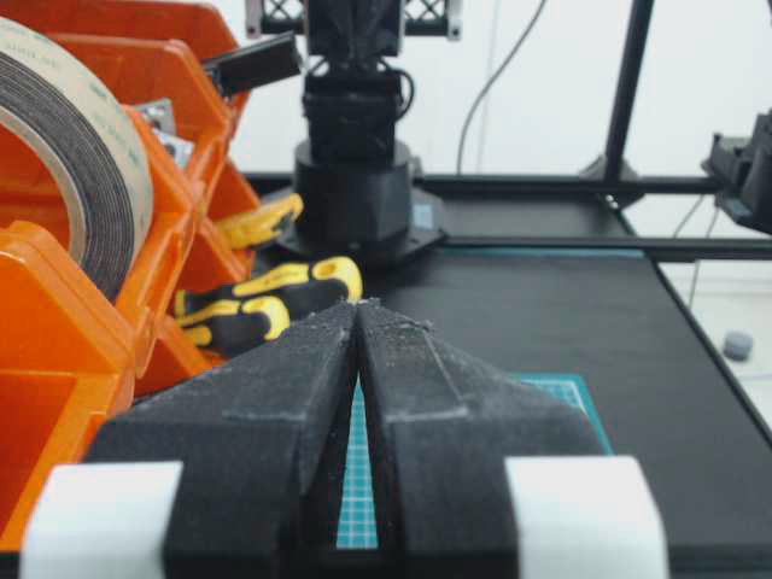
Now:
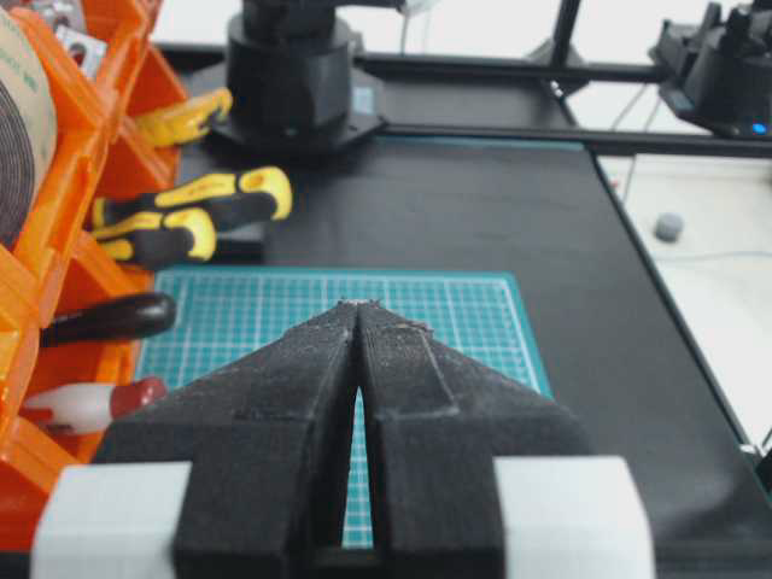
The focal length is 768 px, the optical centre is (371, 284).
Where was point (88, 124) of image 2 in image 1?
[179, 207]
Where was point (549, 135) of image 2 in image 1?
[607, 243]
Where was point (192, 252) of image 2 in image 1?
[268, 335]
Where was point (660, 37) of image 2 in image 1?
[712, 150]
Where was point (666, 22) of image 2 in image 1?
[716, 136]
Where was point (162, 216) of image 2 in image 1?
[239, 303]
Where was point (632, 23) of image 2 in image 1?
[682, 146]
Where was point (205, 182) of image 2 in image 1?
[280, 272]
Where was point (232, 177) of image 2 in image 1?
[305, 267]
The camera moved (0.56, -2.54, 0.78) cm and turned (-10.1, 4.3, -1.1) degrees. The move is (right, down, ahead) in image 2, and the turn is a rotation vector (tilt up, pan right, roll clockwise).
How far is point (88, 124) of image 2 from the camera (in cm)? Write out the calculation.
Same point in image 1: (179, 207)
Lens distortion: small
Without the rotation = (179, 207) rotated by (10.1, -4.3, 1.1) degrees = (111, 58)
Shift in y = 58 - 124 = -66 px
Pixels from centre = 58 - 284 = -226 px
Depth = (focal length * move down - pixels from centre * move ahead) / shift = (768 * (-2.54) - (-226) * 0.78) / (-66) = (-1950.72 - (-176.28)) / (-66) = -1774.44 / (-66) = 26.9 cm
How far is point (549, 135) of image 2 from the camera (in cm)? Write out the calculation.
Same point in image 1: (607, 243)
Lens distortion: small
Without the rotation = (607, 243) rotated by (10.1, -4.3, 1.1) degrees = (552, 111)
Shift in y = 111 - 135 = -24 px
Pixels from centre = 111 - 284 = -173 px
Depth = (focal length * move down - pixels from centre * move ahead) / shift = (768 * (-2.54) - (-173) * 0.78) / (-24) = (-1950.72 - (-134.94)) / (-24) = -1815.78 / (-24) = 75.7 cm
